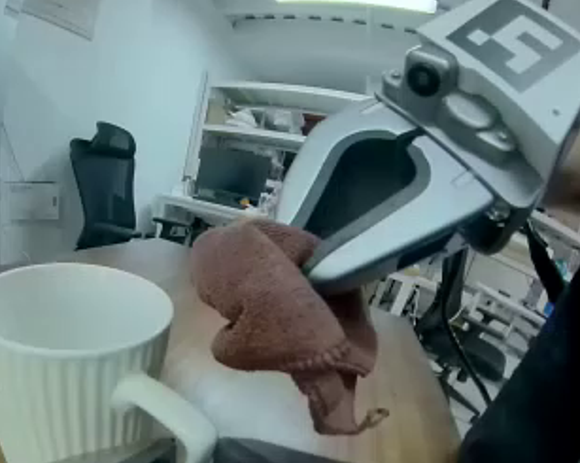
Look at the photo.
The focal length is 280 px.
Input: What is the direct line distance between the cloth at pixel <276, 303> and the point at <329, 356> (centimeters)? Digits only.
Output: 2.7
